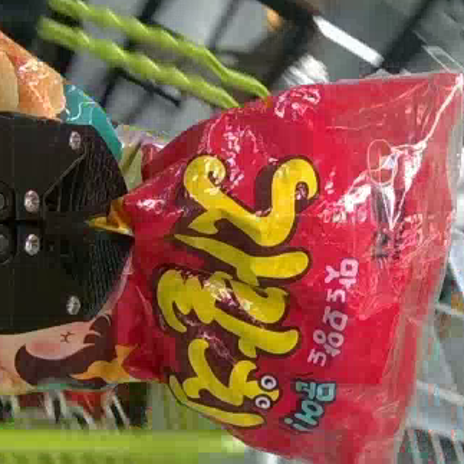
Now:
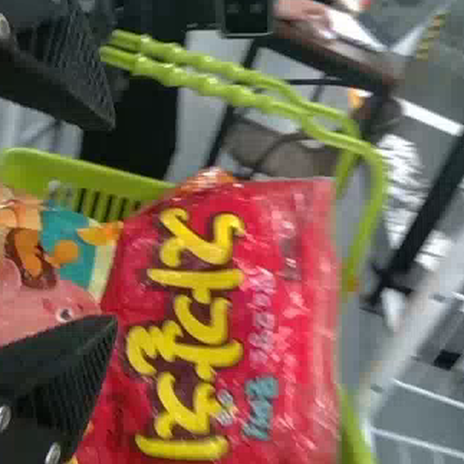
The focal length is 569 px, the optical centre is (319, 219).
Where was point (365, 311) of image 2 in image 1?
hidden
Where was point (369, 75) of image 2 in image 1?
[292, 3]
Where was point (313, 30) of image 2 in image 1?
out of view
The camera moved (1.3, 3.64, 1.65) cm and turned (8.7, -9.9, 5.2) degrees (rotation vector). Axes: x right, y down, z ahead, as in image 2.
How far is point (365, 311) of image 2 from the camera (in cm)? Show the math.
Same point in image 1: hidden, so can't triangulate
Depth: about 219.0 cm
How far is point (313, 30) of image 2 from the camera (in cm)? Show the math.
Same point in image 1: out of view, so can't triangulate
Depth: about 127.8 cm
